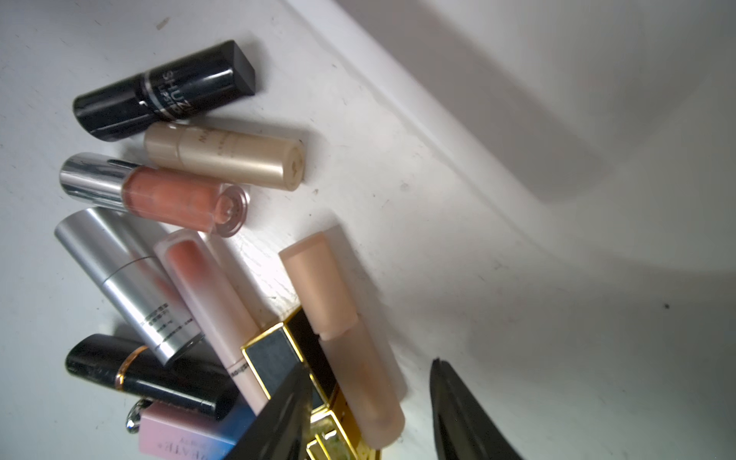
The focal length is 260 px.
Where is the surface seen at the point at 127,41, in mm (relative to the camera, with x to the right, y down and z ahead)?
(-115, -83, 123)

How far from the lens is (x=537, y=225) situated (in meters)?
0.107

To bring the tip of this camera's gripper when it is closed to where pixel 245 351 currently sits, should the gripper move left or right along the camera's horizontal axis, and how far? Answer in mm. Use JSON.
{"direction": "left", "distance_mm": 53}

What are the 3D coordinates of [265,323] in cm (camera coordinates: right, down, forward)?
(-5.1, 4.4, 12.8)

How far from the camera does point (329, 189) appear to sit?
11.6 cm

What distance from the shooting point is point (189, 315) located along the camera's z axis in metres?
0.118

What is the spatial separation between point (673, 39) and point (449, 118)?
0.083m

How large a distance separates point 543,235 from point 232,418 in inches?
6.31

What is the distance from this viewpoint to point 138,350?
0.411 ft

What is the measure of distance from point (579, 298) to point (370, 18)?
0.139m

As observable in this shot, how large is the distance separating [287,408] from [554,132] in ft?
0.432

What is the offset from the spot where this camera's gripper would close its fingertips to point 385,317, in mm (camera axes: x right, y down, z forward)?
(7, -12, 25)

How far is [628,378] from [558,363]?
2.8cm

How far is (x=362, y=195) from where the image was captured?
11.4cm

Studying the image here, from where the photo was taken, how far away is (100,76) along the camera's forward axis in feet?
0.417

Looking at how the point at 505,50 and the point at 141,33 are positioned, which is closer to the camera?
the point at 505,50

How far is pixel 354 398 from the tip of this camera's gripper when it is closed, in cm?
2.2

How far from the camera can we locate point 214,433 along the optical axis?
0.381ft

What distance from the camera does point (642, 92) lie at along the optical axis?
97mm

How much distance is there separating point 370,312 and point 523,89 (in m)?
0.108

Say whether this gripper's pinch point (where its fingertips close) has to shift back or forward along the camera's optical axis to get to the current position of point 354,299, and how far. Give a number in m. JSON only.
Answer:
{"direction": "forward", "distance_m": 0.025}

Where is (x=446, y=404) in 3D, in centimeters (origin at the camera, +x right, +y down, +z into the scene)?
(2.5, 5.3, 8.3)

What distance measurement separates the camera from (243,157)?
4.08 inches
